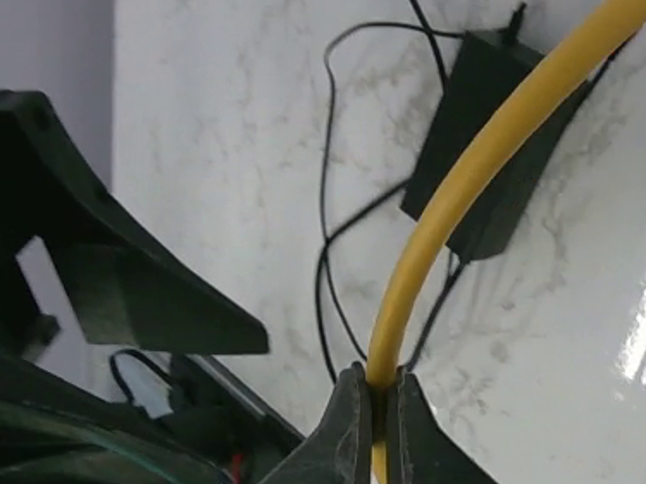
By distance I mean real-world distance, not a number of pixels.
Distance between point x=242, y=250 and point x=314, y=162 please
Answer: ~127 millimetres
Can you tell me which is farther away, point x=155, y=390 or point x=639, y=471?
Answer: I'd go with point x=155, y=390.
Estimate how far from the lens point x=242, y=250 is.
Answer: Point x=242, y=250 sits about 587 millimetres away.
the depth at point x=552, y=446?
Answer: 371 millimetres or so.
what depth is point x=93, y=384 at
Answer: It's about 897 millimetres away.
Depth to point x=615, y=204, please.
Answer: Approximately 324 millimetres.
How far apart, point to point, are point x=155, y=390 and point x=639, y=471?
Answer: Best guess: 549 millimetres.
